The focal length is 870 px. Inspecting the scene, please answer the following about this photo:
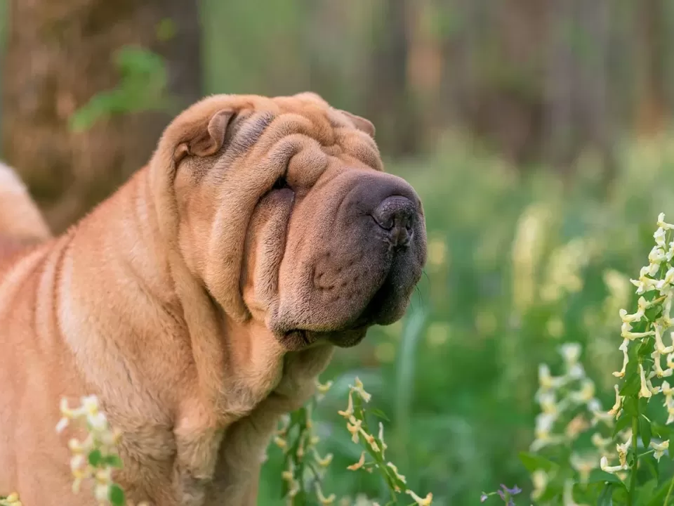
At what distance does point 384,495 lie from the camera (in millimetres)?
3145

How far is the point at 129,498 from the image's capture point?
7.93ft

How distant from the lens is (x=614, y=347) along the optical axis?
14.5 ft

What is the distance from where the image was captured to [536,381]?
4.75 metres

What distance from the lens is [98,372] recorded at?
246cm

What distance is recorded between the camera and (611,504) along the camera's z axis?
7.34 feet

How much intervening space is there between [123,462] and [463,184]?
993cm

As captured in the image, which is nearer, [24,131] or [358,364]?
[24,131]

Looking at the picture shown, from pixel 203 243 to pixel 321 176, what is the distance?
379 mm

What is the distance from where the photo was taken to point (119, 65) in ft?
13.1

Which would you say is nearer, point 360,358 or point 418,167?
point 360,358

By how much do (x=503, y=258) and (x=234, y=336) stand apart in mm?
5177

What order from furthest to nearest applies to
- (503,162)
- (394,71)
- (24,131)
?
(394,71), (503,162), (24,131)

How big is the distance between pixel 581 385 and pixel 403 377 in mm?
980

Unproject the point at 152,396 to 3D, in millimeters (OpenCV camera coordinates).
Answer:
(-520, 403, 2465)

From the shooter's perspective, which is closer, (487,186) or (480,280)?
(480,280)

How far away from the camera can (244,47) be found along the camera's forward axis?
31487mm

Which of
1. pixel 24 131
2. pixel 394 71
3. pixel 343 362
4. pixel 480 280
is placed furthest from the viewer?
pixel 394 71

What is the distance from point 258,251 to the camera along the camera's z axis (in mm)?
2413

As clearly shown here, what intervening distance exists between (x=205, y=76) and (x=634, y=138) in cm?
1549

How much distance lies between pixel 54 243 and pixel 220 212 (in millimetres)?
808

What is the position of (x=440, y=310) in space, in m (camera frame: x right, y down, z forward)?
(0.76, 0.42, 6.37)

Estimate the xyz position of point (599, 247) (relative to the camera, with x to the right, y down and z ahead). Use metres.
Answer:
(2.01, -0.04, 6.63)
